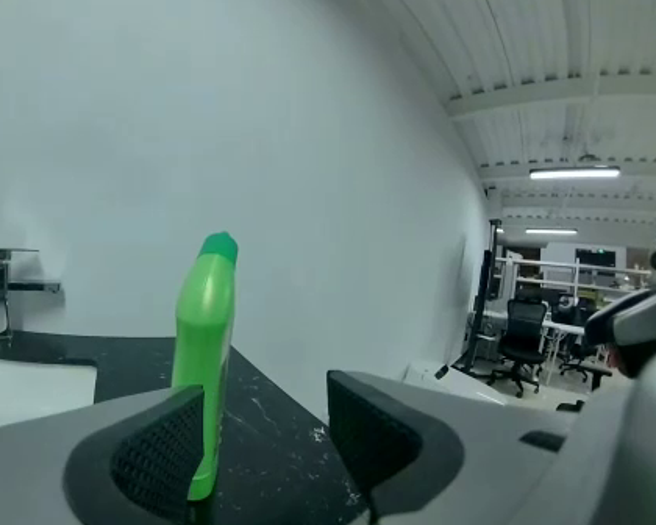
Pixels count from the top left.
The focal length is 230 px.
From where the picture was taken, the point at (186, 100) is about 43.3 cm away.
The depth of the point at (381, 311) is 118.7 cm.
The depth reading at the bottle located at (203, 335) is 13.3 cm.
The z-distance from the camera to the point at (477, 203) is 312.4 cm.
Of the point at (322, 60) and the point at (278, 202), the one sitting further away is the point at (322, 60).
